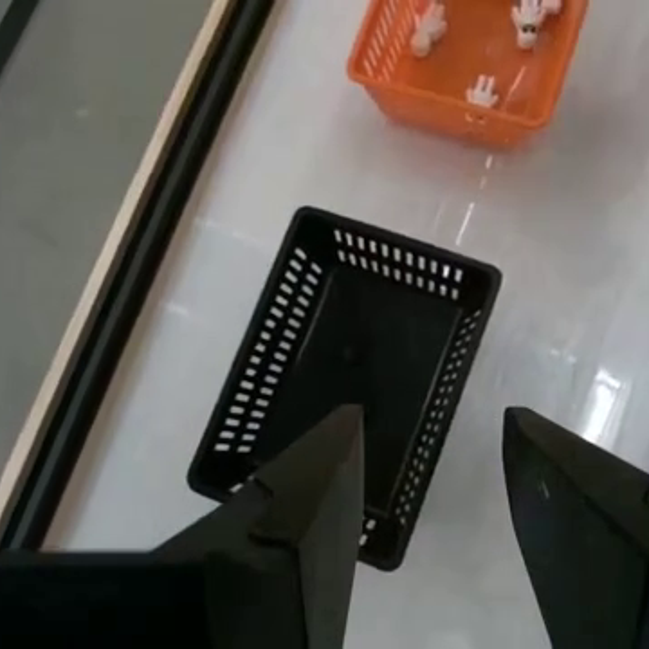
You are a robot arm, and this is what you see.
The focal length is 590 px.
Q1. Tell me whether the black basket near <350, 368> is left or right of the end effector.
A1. Left

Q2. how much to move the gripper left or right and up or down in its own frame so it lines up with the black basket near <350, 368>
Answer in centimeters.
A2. Left: 2.9cm / down: 8.1cm

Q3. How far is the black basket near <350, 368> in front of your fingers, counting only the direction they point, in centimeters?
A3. Roughly 21.6cm

